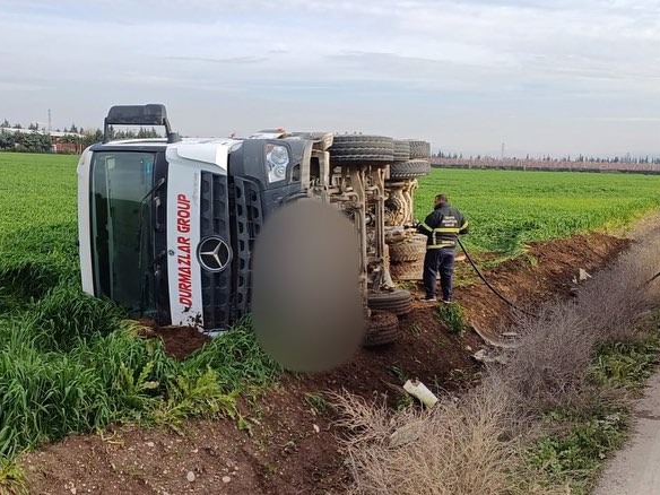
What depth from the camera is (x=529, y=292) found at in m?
11.8

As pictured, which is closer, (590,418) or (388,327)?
(590,418)

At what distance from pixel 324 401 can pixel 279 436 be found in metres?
0.68

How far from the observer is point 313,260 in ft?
20.5

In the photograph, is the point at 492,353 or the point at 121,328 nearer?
the point at 121,328

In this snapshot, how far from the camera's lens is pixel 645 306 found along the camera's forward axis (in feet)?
34.0

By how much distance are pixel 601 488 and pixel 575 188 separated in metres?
42.6

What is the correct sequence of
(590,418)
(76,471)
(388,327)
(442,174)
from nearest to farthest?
1. (76,471)
2. (590,418)
3. (388,327)
4. (442,174)

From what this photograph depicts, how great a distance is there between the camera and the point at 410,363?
25.0ft

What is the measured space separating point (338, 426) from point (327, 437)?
234mm

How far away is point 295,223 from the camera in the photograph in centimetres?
613

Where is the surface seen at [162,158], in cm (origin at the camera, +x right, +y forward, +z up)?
(-141, 636, 75)

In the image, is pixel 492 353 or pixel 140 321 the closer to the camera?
pixel 140 321

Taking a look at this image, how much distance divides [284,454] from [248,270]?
1.55 metres

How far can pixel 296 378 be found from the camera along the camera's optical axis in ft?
20.3

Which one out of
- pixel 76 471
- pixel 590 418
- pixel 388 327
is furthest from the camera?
pixel 388 327

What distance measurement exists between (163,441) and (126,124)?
310 centimetres

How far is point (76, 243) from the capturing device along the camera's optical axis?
11845 mm

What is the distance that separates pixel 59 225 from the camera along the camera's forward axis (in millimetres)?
15634

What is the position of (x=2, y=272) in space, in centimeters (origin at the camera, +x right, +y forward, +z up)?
(-375, 863, -29)

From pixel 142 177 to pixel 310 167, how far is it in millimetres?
1442

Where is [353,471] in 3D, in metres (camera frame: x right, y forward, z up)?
(0.14, 4.69, -1.38)

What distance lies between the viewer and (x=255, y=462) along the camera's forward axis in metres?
5.06
